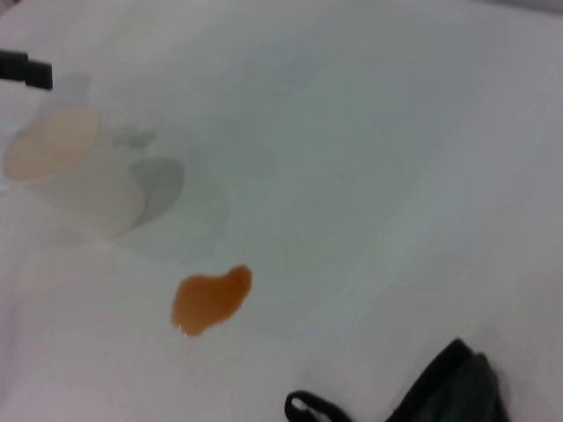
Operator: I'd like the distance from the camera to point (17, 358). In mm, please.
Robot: 372 mm
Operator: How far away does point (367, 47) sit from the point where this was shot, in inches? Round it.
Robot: 18 in
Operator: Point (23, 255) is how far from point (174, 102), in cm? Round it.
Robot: 19 cm
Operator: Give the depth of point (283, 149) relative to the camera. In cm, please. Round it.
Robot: 41 cm
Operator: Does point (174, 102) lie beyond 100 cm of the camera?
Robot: No
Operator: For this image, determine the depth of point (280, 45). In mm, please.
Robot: 500 mm
